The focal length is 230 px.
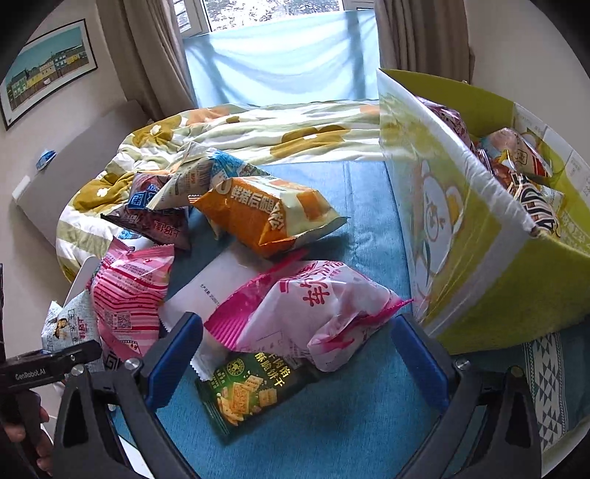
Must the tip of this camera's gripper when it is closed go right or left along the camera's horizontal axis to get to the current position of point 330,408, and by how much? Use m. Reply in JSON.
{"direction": "right", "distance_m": 0.022}

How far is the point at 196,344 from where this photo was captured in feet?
0.317

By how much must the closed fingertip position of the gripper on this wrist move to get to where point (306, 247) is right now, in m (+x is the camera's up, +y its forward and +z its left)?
(0.040, 0.057, -0.007)

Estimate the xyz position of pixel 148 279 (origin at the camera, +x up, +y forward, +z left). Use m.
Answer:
(-0.023, 0.160, 0.124)

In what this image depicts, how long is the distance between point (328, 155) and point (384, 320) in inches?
23.67

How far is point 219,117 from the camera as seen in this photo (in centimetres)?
105.3

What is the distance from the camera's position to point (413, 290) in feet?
0.507

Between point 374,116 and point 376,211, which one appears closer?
point 376,211

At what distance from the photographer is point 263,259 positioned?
0.180 m

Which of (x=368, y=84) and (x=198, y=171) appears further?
(x=368, y=84)

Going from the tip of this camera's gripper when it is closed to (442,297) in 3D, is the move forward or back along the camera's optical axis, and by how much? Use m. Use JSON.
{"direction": "back", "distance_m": 0.034}

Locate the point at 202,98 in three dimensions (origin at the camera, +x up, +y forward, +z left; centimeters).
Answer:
(112.3, 128.6, 68.6)

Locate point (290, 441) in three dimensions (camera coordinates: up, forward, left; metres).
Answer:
(-0.128, 0.112, 0.003)

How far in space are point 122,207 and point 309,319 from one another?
0.235 metres

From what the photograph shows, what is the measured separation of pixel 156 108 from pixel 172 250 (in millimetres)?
1662

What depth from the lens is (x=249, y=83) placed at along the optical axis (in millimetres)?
1201

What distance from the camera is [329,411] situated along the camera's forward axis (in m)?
0.123

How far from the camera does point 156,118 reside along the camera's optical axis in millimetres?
1202

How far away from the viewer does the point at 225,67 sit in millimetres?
1099

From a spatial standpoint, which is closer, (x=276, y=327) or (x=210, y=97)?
(x=276, y=327)

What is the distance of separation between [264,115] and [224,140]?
0.252 m

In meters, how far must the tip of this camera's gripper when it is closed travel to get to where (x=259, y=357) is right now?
0.052

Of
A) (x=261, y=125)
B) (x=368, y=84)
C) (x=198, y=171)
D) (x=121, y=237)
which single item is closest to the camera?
(x=198, y=171)

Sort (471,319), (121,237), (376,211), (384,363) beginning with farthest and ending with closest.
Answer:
(121,237) → (376,211) → (384,363) → (471,319)

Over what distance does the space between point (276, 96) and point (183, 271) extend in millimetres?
1490

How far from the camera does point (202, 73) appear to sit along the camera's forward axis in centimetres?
112.4
